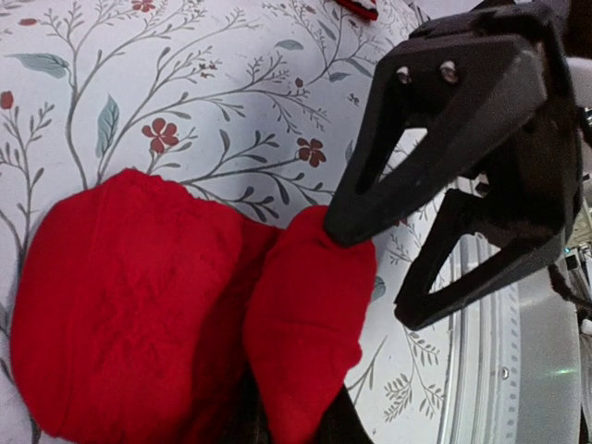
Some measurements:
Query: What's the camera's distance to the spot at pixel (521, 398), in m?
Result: 0.196 m
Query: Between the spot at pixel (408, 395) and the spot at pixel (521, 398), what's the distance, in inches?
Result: 6.8 in
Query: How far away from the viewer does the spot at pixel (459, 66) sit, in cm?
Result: 7.5 cm
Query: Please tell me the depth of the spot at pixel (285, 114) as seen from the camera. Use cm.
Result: 15.4 cm
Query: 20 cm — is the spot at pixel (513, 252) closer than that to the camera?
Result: yes
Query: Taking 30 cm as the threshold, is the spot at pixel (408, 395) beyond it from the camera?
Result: no
